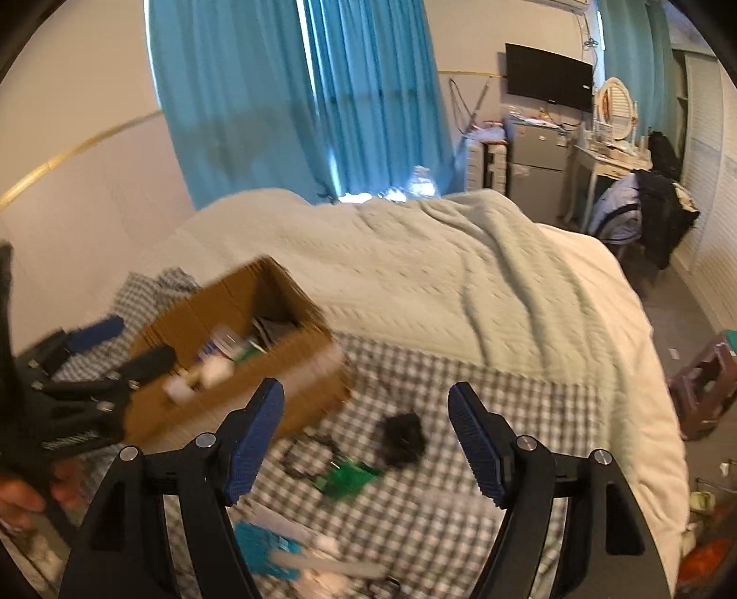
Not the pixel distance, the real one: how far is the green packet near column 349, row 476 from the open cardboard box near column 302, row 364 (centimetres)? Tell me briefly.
Around 13.7 cm, point to point.
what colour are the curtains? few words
blue
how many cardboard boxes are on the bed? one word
one
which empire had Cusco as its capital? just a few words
the Inca Empire
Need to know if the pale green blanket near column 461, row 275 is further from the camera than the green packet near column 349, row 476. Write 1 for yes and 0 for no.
1
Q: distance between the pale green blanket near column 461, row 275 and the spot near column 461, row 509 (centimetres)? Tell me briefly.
Straight line: 39.1 cm.
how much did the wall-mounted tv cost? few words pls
can't tell from a photo
